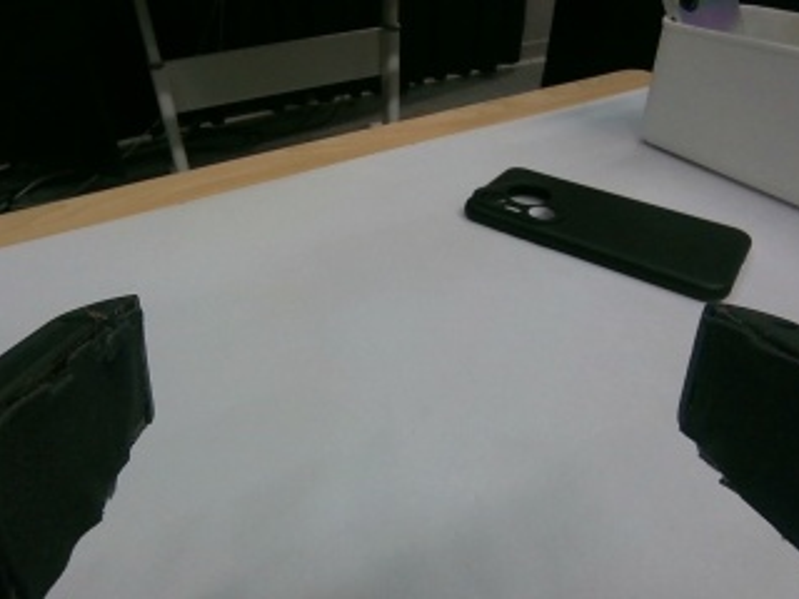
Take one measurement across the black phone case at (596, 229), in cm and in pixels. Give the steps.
Real size ≈ 16.0 cm
Edges: (476, 195), (738, 269)
Size in the image = √((738 − 476)² + (269 − 195)²) = 272 px
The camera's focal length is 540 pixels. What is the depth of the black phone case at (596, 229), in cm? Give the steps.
Distance from the camera = focal length × real size / size in the image = 540 × 16.0 / 272 = 31.8 cm
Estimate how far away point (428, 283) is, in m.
0.315
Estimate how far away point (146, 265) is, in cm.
33.5
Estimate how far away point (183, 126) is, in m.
2.064
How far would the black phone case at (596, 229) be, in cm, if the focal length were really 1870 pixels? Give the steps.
Distance from the camera = focal length × real size / size in the image = 1870 × 16.0 / 272 = 110.0 cm
